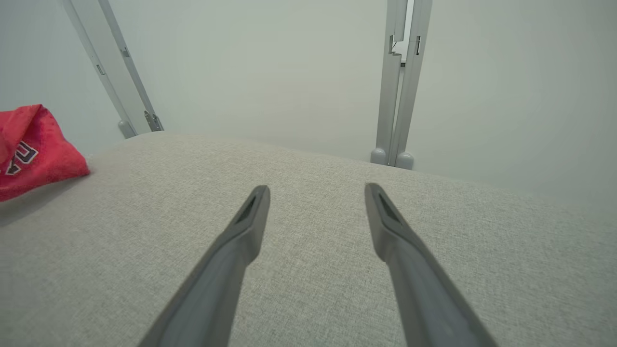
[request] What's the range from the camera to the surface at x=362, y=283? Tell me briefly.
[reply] In this image, the depth of the surface at x=362, y=283 is roughly 188mm.
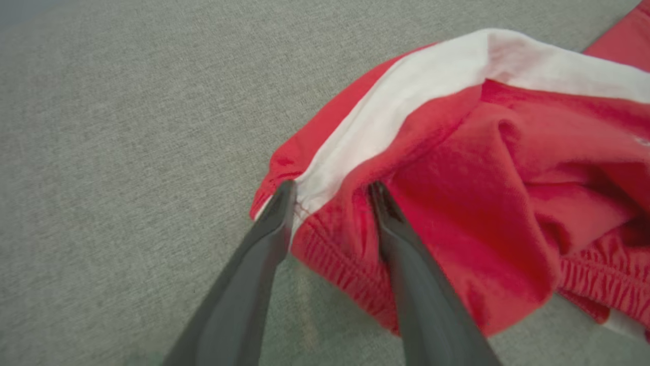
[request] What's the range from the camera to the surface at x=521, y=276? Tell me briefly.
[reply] In this image, the depth of the surface at x=521, y=276 is roughly 79mm.
